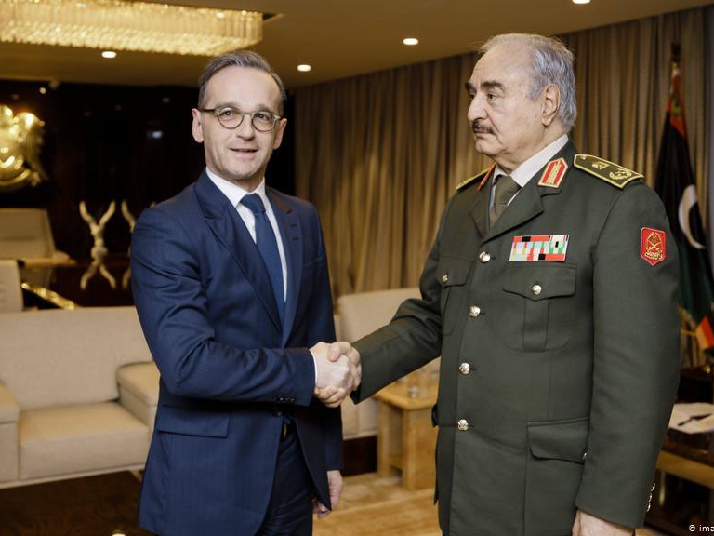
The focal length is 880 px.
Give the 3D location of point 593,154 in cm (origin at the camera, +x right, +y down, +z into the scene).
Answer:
(170, -82, 630)

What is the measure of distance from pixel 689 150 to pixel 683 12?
35.6 inches

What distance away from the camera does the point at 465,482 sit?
5.86 feet

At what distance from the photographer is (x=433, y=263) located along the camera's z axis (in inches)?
83.8

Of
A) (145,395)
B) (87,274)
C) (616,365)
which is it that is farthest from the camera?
(87,274)

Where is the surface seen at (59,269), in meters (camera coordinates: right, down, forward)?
(-2.50, 0.01, 7.49)

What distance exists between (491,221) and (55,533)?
1.83 meters

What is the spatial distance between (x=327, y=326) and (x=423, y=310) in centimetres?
28

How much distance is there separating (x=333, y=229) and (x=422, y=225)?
1826 mm

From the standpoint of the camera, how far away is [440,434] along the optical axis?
1.90 meters

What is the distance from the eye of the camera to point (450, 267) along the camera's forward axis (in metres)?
1.93

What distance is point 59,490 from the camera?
3.26 m

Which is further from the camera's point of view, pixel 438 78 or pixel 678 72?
pixel 438 78

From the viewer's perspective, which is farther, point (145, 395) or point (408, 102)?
point (408, 102)

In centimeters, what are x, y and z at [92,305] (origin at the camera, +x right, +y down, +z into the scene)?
(-182, 26, 613)

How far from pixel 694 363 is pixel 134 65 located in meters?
5.80

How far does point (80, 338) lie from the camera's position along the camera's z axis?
14.4 ft

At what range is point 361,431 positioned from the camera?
4.48 meters

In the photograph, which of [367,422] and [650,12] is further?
[650,12]

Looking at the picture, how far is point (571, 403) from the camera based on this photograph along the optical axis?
1.68m

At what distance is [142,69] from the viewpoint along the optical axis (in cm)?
881

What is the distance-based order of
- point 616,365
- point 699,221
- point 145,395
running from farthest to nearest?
point 699,221, point 145,395, point 616,365

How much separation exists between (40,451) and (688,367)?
3855mm
